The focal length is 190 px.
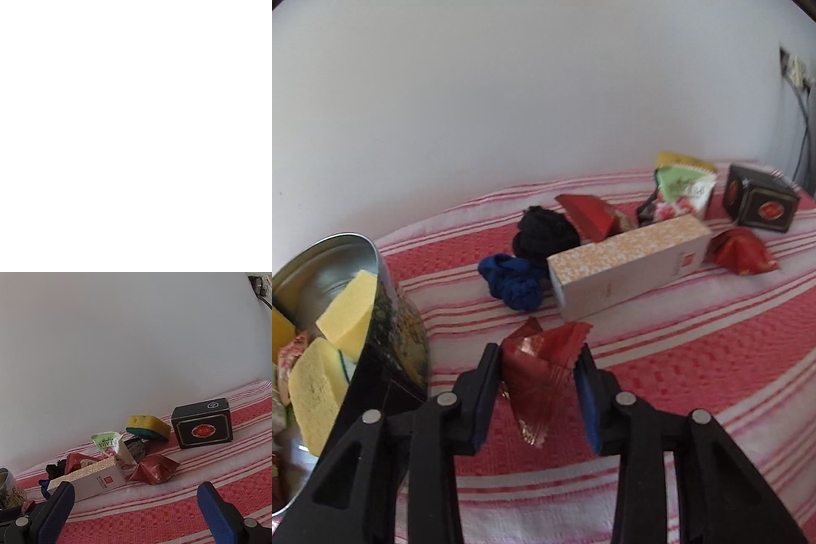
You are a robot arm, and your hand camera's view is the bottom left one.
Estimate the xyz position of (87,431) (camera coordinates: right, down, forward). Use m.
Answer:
(-0.121, 0.057, 0.444)

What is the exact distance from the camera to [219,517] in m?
0.07

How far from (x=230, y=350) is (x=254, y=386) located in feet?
0.37

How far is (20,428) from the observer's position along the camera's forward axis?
422mm

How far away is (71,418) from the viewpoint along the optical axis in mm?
431

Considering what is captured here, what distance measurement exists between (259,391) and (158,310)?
11.89 inches

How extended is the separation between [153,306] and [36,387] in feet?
1.09

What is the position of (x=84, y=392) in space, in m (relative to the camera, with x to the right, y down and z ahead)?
(-0.118, -0.039, 0.417)

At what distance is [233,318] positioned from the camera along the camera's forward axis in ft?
1.30

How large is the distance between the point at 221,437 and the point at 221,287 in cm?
39.4

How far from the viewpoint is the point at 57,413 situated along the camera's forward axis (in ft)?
1.39

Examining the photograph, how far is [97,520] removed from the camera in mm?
204

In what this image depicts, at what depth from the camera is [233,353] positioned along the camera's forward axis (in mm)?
420

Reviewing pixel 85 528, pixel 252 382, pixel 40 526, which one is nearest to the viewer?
pixel 40 526

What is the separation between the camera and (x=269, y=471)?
0.17 m

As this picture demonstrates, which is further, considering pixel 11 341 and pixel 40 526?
pixel 11 341

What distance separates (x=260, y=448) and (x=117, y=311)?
381 mm

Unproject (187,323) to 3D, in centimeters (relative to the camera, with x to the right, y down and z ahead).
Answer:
(11.9, -20.2, 39.4)

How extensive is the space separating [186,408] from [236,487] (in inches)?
5.77

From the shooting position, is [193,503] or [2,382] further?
[2,382]

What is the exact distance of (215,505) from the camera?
0.260ft

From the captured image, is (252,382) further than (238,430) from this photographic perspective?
Yes

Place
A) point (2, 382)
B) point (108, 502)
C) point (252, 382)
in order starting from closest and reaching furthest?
1. point (108, 502)
2. point (2, 382)
3. point (252, 382)
